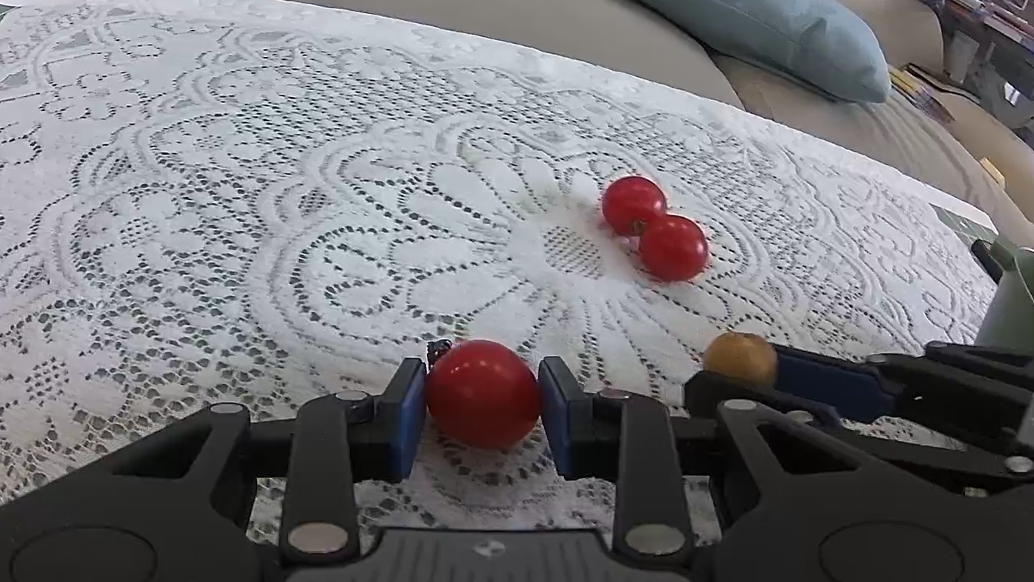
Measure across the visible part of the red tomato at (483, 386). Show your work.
Real size: about 2.9 cm
Edges: (483, 339), (483, 449)
Size in pixels = 449 - 339 = 110 px
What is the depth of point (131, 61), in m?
0.300
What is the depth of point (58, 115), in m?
0.236
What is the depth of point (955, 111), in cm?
97.7
